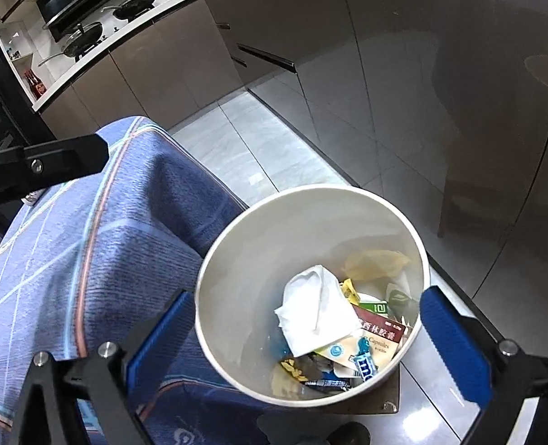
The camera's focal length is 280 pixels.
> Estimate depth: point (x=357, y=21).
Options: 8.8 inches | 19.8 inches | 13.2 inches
13.2 inches
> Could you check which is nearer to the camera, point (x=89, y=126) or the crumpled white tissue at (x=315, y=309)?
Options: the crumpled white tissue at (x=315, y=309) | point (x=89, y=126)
the crumpled white tissue at (x=315, y=309)
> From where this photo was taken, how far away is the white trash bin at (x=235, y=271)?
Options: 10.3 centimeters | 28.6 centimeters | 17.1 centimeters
28.6 centimeters
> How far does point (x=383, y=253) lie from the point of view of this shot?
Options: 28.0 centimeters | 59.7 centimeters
28.0 centimeters
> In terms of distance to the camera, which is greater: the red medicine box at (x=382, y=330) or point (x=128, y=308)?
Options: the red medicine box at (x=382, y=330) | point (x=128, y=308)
the red medicine box at (x=382, y=330)
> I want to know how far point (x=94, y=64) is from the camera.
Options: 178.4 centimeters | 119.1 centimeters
119.1 centimeters
